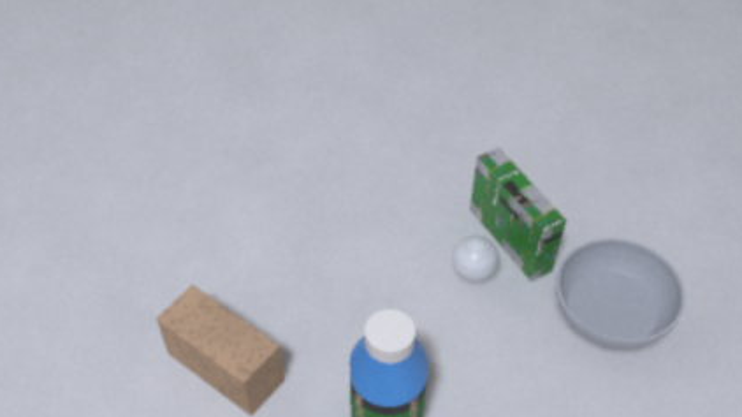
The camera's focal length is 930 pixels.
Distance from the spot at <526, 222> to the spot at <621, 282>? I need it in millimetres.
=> ~92 millimetres
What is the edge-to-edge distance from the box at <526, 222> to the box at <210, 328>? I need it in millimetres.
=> ~206 millimetres
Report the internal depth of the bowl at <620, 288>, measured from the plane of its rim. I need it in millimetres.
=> ~25 millimetres
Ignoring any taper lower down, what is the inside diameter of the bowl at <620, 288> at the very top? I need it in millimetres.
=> ~86 millimetres
